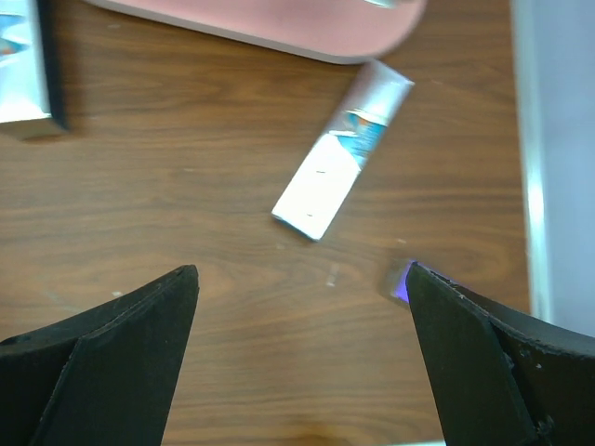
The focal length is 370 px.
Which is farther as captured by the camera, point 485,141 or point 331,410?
point 485,141

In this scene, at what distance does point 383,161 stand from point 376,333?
182 millimetres

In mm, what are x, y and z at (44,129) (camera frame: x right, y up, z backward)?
(-243, 92, -336)

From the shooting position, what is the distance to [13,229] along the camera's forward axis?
0.343 metres

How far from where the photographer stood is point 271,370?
0.363 m

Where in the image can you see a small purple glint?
(400, 282)

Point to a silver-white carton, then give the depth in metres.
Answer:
[339,176], 0.346 metres

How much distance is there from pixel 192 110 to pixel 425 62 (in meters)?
0.262

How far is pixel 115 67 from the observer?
366 mm

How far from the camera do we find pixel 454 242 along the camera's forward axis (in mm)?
395

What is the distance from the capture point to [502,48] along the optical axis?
0.423 meters

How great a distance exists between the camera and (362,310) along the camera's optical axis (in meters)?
0.378

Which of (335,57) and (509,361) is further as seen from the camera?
(335,57)

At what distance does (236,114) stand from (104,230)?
6.87 inches

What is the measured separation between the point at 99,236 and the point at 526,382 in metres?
0.372

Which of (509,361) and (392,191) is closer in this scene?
(509,361)

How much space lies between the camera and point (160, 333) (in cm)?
11.2

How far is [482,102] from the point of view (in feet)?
1.360

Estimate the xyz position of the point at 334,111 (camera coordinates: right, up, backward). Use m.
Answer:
(0.031, 0.125, -0.391)
